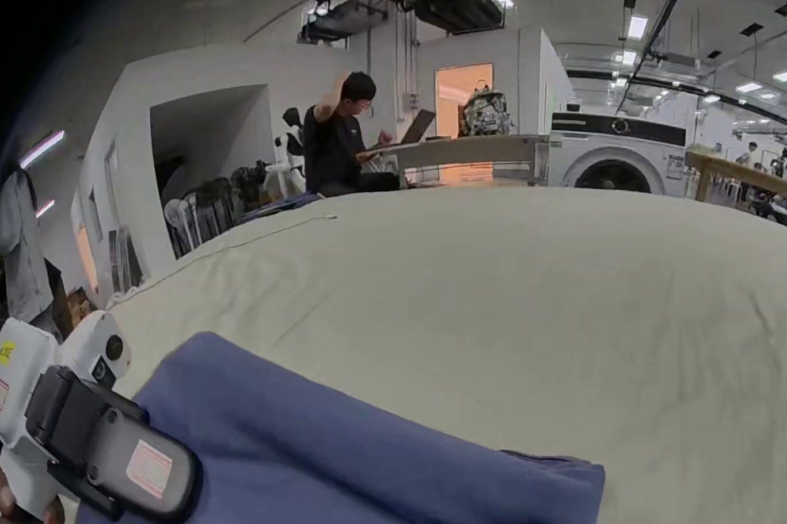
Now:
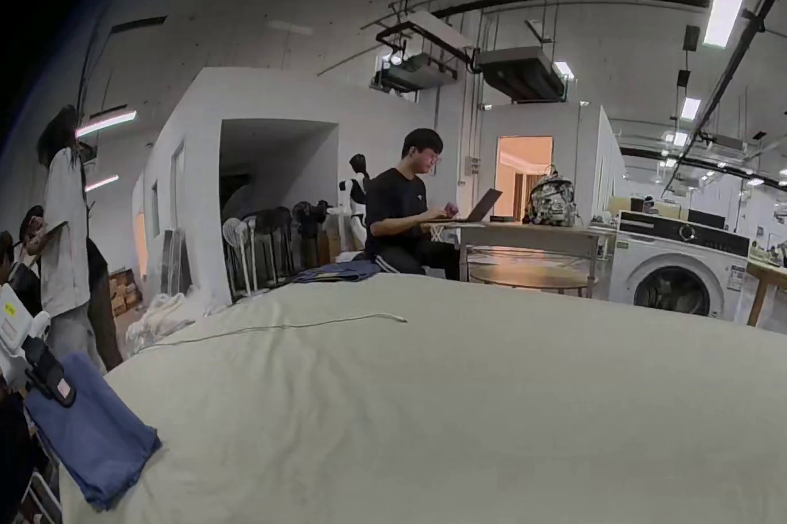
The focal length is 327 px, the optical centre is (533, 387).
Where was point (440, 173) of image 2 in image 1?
[378, 114]
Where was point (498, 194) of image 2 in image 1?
[431, 115]
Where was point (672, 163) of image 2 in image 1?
[623, 83]
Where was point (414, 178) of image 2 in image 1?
[348, 116]
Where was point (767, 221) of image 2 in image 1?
[725, 138]
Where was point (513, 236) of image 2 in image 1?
[448, 152]
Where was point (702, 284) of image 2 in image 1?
[641, 176]
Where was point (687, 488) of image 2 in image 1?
[579, 268]
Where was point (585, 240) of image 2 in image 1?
[521, 145]
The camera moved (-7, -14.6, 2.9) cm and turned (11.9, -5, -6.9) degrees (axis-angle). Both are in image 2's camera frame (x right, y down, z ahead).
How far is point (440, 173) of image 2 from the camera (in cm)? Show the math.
In image 1: (378, 114)
Lens distortion: too large to triangulate
Depth ≈ 512.8 cm
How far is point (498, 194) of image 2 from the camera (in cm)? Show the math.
In image 1: (431, 115)
Lens distortion: too large to triangulate
Depth ≈ 158.1 cm
